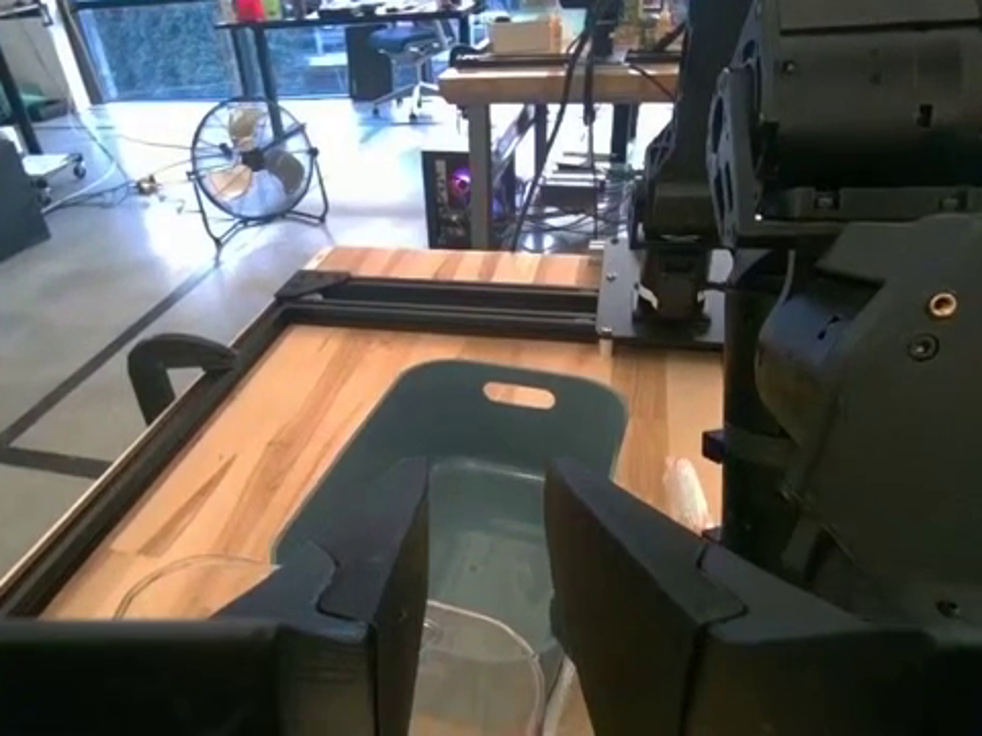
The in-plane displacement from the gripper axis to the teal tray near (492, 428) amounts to 2.6 centimetres right and 13.0 centimetres down.
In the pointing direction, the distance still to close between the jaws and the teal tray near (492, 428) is 30.9 centimetres.
